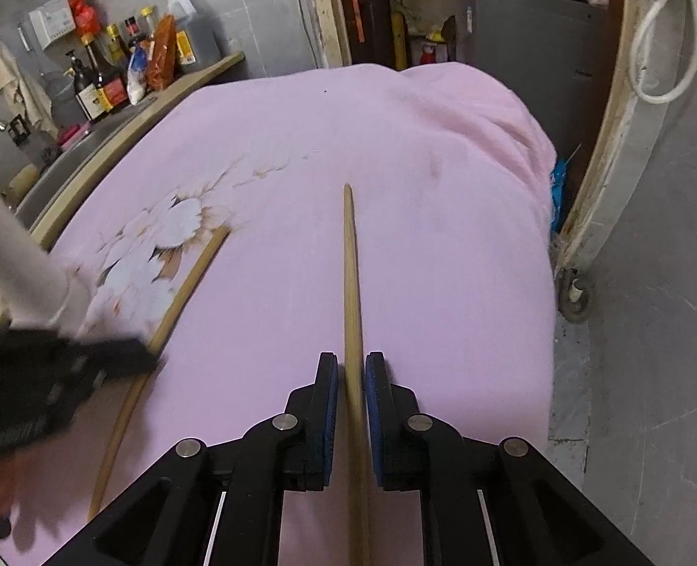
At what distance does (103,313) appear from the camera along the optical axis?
17.8 centimetres

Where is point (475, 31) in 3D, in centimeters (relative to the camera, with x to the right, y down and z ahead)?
(40.5, -79.4, 68.8)

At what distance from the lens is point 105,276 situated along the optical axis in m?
0.20

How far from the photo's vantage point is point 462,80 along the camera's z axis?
251 millimetres

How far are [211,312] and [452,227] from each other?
5.74 inches

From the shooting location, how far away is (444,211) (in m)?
0.18

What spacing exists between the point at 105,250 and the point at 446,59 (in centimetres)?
172.8

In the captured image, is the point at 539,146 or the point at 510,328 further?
the point at 539,146

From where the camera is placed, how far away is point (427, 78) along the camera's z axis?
0.896 feet

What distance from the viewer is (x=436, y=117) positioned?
9.12 inches

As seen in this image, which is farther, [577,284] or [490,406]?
[577,284]

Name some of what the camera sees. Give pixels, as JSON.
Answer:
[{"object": "grey floor", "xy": [665, 297]}]

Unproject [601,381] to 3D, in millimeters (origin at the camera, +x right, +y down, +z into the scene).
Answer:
(741, 291, 660)

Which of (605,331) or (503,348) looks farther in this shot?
(605,331)

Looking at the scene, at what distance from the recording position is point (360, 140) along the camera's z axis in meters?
0.23

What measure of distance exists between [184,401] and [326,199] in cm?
15.1

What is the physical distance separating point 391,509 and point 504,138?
242 mm

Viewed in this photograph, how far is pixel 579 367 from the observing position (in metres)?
0.76
